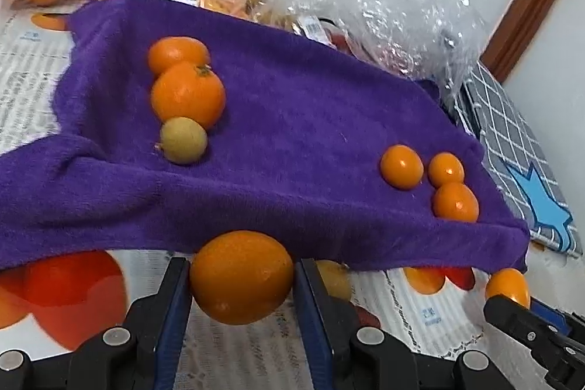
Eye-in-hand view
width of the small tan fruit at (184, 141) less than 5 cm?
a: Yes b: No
a
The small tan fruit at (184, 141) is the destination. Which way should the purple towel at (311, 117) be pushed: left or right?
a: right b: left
b
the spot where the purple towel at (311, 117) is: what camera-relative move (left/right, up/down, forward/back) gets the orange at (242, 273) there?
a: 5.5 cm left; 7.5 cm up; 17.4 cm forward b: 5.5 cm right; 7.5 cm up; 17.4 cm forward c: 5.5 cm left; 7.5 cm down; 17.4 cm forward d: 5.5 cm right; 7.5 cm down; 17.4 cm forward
b
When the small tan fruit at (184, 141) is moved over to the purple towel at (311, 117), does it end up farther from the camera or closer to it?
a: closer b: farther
b
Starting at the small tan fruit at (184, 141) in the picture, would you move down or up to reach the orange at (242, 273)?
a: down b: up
a
